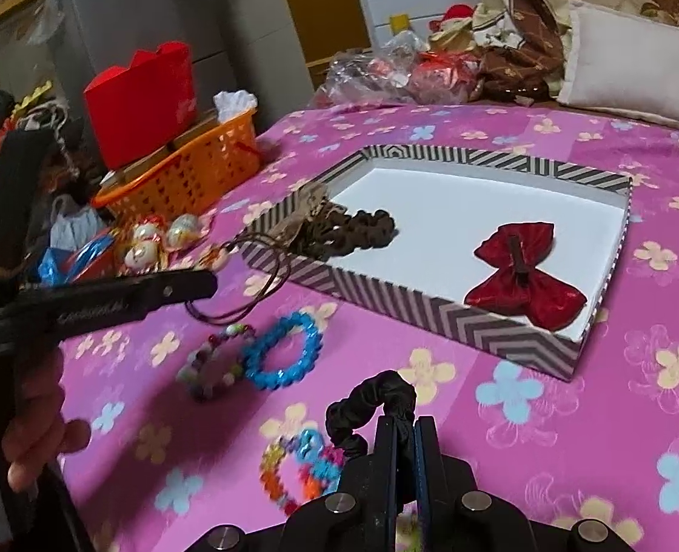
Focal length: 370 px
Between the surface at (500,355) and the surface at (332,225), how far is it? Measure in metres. The distance separating the surface at (332,225) and the surface at (500,355) is roughly 0.195 m.
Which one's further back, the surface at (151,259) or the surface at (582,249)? From the camera's viewpoint, the farther of the surface at (151,259) and the surface at (582,249) is the surface at (151,259).
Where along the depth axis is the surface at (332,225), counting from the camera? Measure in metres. The depth of the surface at (332,225) is 0.342 m.
